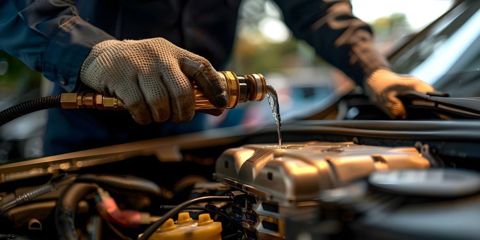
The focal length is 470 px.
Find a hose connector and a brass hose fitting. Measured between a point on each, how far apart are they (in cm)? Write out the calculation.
Hose connector: pixel (89, 101), depth ≈ 50.8 cm
Brass hose fitting: pixel (201, 101), depth ≈ 52.6 cm
Difference across the image ≈ 11.9 cm
Depth difference = 52.6 − 50.8 = 1.8 cm
Straight-line distance = √(difference across the image² + depth difference²) = √(11.9² + 1.8²) = 12.0 cm
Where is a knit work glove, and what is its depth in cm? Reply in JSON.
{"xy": [152, 77], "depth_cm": 49.7}
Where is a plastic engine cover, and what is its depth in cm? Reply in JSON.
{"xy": [307, 167], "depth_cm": 41.1}
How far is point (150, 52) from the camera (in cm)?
50.9
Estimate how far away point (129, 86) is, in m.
0.49
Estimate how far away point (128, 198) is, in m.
0.59
